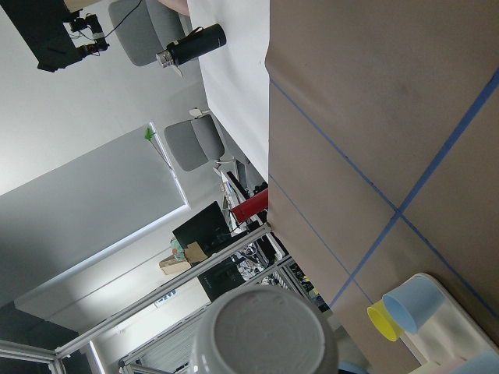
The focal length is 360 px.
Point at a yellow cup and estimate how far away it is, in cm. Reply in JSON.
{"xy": [380, 317], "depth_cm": 73.3}
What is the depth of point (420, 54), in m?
0.423
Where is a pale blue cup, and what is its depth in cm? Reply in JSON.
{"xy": [416, 299], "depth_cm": 59.9}
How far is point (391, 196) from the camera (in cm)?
62.3
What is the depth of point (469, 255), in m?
0.523
